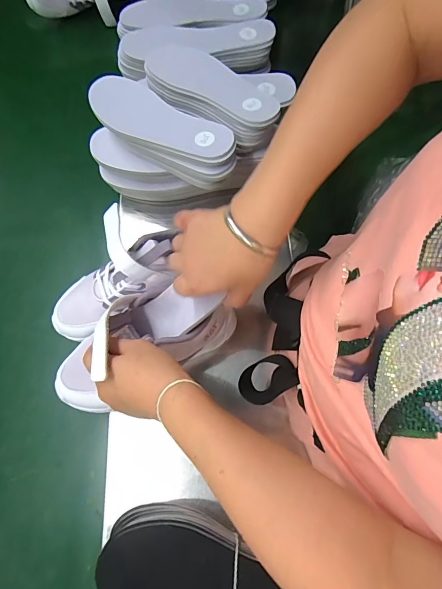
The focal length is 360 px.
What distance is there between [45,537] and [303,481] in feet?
1.061

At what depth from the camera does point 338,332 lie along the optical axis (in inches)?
10.51

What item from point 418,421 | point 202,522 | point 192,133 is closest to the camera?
point 418,421

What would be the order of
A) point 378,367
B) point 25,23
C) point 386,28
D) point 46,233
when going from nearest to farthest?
point 378,367
point 386,28
point 46,233
point 25,23

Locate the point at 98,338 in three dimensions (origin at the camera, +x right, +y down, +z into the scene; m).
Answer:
(-0.109, 0.039, 0.322)

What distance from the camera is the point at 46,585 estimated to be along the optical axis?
390mm

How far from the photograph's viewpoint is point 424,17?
0.750ft

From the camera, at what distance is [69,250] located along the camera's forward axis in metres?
0.525

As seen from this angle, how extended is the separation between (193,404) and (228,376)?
262 mm

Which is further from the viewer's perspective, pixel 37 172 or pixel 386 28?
pixel 37 172

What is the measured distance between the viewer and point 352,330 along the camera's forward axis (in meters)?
0.255

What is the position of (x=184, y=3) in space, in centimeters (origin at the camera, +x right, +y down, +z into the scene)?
(-6.2, -49.3, 59.6)

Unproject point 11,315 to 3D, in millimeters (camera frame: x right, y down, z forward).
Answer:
(-290, 28, 492)

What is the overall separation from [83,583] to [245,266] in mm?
380

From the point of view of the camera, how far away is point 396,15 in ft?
0.779

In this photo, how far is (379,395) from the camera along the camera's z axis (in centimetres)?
19.2

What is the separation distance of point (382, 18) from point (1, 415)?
1.817 ft

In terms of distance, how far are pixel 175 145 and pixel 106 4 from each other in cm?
48.2

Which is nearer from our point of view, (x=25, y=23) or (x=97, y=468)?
(x=97, y=468)

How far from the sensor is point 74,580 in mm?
391

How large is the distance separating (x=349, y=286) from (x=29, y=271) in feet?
1.473

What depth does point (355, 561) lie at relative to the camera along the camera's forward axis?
0.724 ft

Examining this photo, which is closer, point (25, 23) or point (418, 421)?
point (418, 421)
